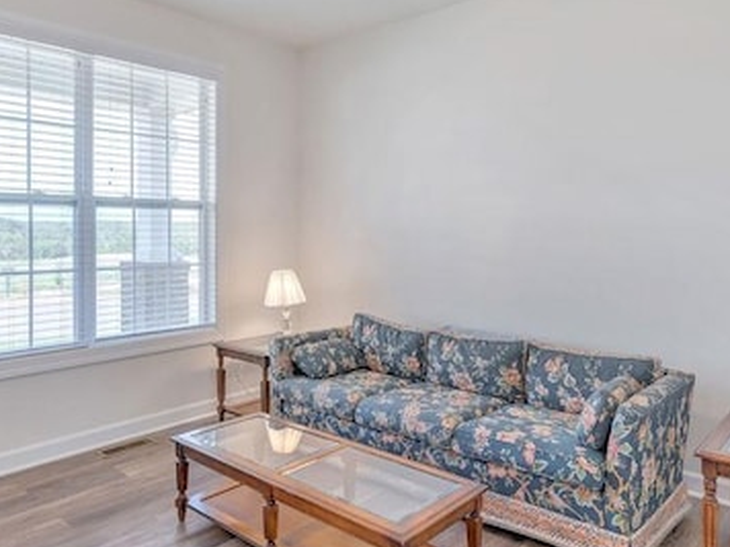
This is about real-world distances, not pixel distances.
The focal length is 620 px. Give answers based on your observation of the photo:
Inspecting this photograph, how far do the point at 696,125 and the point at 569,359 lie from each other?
131 cm

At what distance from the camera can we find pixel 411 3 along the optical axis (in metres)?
3.89

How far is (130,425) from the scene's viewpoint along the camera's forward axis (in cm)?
391

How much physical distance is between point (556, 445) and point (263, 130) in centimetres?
308

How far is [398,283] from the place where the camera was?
14.4 ft

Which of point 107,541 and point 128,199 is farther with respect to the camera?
point 128,199

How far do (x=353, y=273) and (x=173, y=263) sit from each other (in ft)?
4.32

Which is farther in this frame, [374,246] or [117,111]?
[374,246]

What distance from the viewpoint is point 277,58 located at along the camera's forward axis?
469 centimetres

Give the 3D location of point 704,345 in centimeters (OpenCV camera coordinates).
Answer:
(165, 34, 320)

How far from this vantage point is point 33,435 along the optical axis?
11.4 ft

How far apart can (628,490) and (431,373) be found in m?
1.37

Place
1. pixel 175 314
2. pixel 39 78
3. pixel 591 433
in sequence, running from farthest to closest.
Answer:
pixel 175 314
pixel 39 78
pixel 591 433

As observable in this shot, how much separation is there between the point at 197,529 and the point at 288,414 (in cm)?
100

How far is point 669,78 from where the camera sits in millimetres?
3179

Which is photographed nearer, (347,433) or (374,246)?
(347,433)

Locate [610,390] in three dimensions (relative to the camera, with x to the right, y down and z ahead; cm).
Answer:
(100, 47, 268)

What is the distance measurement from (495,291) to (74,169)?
2638 millimetres

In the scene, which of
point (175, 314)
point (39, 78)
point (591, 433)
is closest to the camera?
point (591, 433)

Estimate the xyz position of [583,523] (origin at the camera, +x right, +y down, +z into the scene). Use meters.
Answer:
(0.86, 0.99, 2.64)

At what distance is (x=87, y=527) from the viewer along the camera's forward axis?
280 centimetres

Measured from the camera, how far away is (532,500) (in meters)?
2.78

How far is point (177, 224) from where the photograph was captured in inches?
162
